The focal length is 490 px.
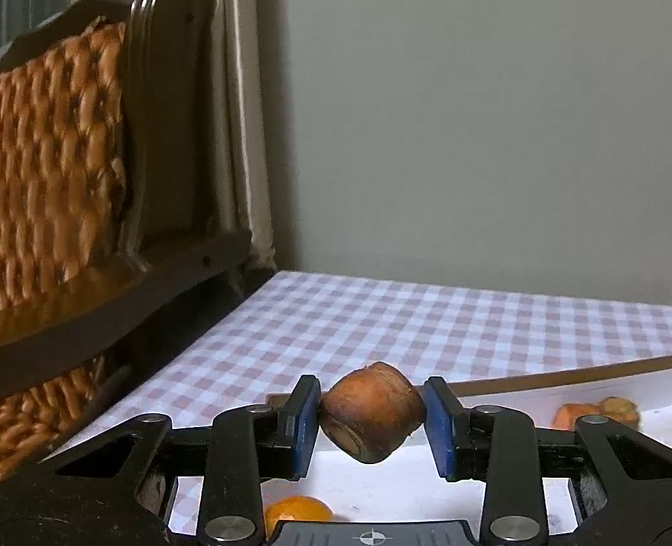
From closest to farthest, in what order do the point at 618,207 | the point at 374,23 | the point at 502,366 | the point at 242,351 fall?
the point at 502,366 < the point at 242,351 < the point at 618,207 < the point at 374,23

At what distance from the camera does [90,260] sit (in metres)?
0.49

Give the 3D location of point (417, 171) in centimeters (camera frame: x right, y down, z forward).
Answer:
(9.7, -12.2, 57.2)

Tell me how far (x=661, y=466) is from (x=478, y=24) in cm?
53.0

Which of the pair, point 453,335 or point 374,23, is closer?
point 453,335

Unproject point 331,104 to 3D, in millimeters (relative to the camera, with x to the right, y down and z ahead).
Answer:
(-8, -212, 589)

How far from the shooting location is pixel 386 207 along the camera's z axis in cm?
60.4

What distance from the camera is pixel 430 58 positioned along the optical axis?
0.52m

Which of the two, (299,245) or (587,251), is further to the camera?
(299,245)

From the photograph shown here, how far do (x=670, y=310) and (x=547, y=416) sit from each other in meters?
0.28

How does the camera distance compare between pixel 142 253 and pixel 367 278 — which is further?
pixel 367 278

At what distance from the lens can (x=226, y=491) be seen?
7.3 cm

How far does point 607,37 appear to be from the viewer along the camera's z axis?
1.397 ft

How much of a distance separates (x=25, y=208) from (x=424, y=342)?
1.782 feet

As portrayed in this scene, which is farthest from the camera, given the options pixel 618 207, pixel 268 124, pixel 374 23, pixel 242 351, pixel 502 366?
pixel 268 124

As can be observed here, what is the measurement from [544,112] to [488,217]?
0.465ft

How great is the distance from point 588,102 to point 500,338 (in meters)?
0.28

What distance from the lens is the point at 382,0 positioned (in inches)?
20.36

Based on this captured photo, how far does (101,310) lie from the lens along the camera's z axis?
39.3 cm

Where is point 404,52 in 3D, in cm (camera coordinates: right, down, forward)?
(7.8, -26.1, 52.9)

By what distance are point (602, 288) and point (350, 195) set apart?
33.6 centimetres

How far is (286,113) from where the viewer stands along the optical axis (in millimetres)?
618

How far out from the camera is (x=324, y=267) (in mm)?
670
